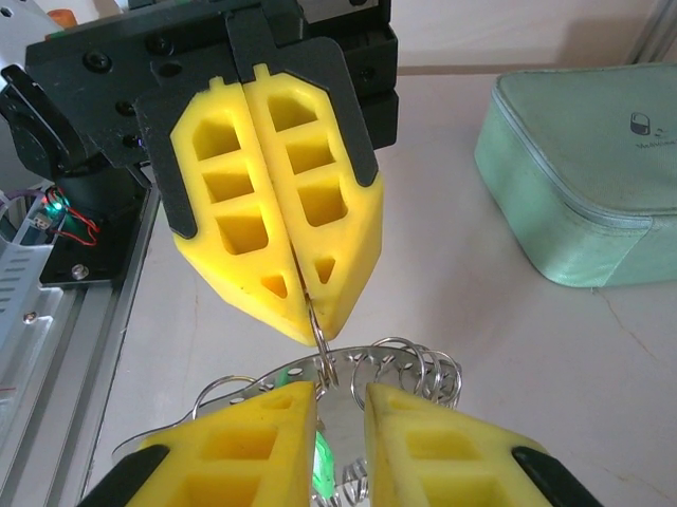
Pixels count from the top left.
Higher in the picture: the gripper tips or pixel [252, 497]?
The gripper tips

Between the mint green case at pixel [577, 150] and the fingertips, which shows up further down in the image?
The fingertips

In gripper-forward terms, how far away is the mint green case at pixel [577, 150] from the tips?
0.292 m

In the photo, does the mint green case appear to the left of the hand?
No

